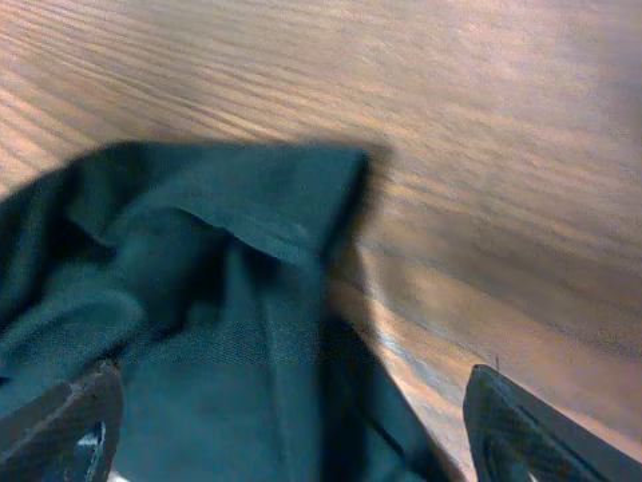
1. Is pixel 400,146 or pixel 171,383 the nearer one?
pixel 171,383
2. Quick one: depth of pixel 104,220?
~0.198 meters
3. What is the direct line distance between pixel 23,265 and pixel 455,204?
~0.206 meters
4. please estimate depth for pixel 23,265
~0.201 meters
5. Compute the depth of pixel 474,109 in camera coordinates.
~0.203 meters
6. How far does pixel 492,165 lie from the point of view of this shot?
~0.196 meters
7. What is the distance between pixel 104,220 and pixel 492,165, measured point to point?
~0.179 meters
